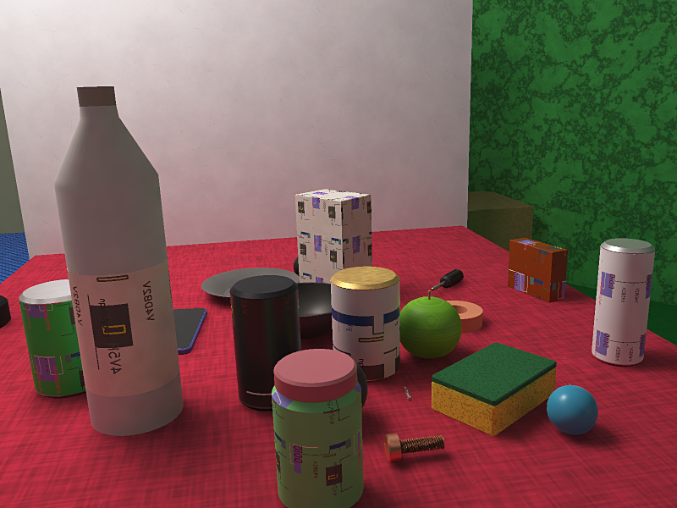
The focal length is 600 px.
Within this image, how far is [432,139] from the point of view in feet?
4.266

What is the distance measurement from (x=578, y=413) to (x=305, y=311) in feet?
1.333

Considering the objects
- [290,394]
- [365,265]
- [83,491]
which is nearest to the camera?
[290,394]

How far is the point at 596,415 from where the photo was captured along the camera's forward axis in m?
0.518

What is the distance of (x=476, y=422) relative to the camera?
54.3cm

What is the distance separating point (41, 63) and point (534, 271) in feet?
3.165

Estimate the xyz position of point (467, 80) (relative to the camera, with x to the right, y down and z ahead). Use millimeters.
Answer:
(275, -371, 1281)

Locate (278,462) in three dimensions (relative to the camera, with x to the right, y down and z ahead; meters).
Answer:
(-0.044, 0.153, 0.441)

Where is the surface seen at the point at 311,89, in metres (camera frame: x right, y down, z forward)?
(-0.055, -0.337, 1.231)

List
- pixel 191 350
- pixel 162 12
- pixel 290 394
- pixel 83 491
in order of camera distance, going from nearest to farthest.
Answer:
pixel 290 394
pixel 83 491
pixel 191 350
pixel 162 12

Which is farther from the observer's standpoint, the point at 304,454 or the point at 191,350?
the point at 191,350

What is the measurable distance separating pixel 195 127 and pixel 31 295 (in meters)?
0.667

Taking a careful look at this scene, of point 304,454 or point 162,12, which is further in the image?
point 162,12

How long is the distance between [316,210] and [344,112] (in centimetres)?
45.5

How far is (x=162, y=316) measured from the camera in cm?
55.4

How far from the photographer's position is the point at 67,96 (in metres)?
1.156

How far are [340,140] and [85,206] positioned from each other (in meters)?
0.822

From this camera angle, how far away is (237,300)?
1.854 feet

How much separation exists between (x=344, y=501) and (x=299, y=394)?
9.2cm

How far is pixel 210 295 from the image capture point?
937 mm

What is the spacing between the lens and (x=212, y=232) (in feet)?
4.165

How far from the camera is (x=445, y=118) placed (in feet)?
4.245

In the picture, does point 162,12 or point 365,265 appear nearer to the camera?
point 365,265
